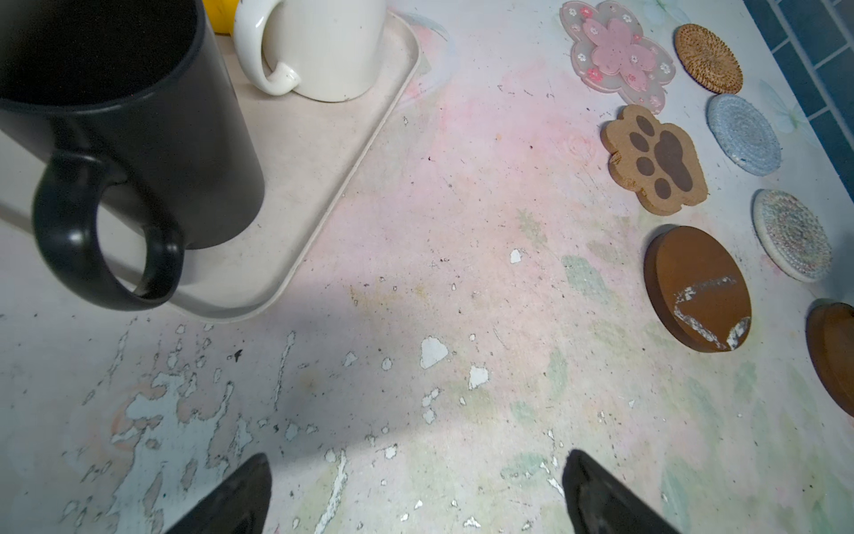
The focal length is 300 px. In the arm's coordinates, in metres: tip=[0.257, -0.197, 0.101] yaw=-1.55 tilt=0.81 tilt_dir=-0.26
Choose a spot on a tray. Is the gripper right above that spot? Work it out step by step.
Tray: at (312, 139)
Going straight down, the gripper lands at: (374, 421)
Offset right in the picture ≈ -0.052 m
Offset up in the picture ≈ 0.175 m
Picture right, in the arm's axes = (cos(yaw), sin(yaw)) = (cos(-1.55), sin(-1.55)) = (0.021, -1.000)
Picture up, in the arm's axes = (-sin(yaw), cos(yaw)) = (1.000, 0.021)
Move = offset right * picture right + offset up * picture up = -0.052 * (0.021, -1.000) + 0.175 * (1.000, 0.021) = (0.174, 0.056) m
Target = tip + move = (0.257, -0.197) + (0.174, 0.056) = (0.431, -0.141) m
Length of the move = sqrt(0.174^2 + 0.056^2) = 0.183 m
Lined up (within 0.02 m)? 0.183 >= 0.02, so no
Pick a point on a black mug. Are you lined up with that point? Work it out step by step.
Black mug: at (120, 106)
Going straight down, the gripper lands at: (374, 421)
Offset right in the picture ≈ -0.097 m
Offset up in the picture ≈ 0.096 m
Picture right, in the arm's axes = (cos(yaw), sin(yaw)) = (cos(-1.55), sin(-1.55)) = (0.021, -1.000)
Picture up, in the arm's axes = (-sin(yaw), cos(yaw)) = (1.000, 0.021)
Move = offset right * picture right + offset up * picture up = -0.097 * (0.021, -1.000) + 0.096 * (1.000, 0.021) = (0.094, 0.099) m
Target = tip + move = (0.257, -0.197) + (0.094, 0.099) = (0.351, -0.098) m
Length of the move = sqrt(0.094^2 + 0.099^2) = 0.137 m
Lined up (within 0.02 m)? 0.137 >= 0.02, so no
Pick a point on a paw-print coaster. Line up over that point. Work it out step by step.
Paw-print coaster: at (654, 165)
Going straight down, the gripper lands at: (374, 421)
Offset right in the picture ≈ 0.271 m
Offset up in the picture ≈ 0.215 m
Picture right, in the arm's axes = (cos(yaw), sin(yaw)) = (cos(-1.55), sin(-1.55)) = (0.021, -1.000)
Picture up, in the arm's axes = (-sin(yaw), cos(yaw)) = (1.000, 0.021)
Move = offset right * picture right + offset up * picture up = 0.271 * (0.021, -1.000) + 0.215 * (1.000, 0.021) = (0.221, -0.266) m
Target = tip + move = (0.257, -0.197) + (0.221, -0.266) = (0.478, -0.463) m
Length of the move = sqrt(0.221^2 + (-0.266)^2) = 0.346 m
Lined up already (within 0.02 m)? 0.346 >= 0.02, so no
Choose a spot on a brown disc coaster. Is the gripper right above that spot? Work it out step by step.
Brown disc coaster: at (692, 275)
Going straight down, the gripper lands at: (374, 421)
Offset right in the picture ≈ 0.279 m
Offset up in the picture ≈ 0.106 m
Picture right, in the arm's axes = (cos(yaw), sin(yaw)) = (cos(-1.55), sin(-1.55)) = (0.021, -1.000)
Picture up, in the arm's axes = (-sin(yaw), cos(yaw)) = (1.000, 0.021)
Move = offset right * picture right + offset up * picture up = 0.279 * (0.021, -1.000) + 0.106 * (1.000, 0.021) = (0.112, -0.277) m
Target = tip + move = (0.257, -0.197) + (0.112, -0.277) = (0.369, -0.474) m
Length of the move = sqrt(0.112^2 + (-0.277)^2) = 0.299 m
Lined up (within 0.02 m)? 0.299 >= 0.02, so no
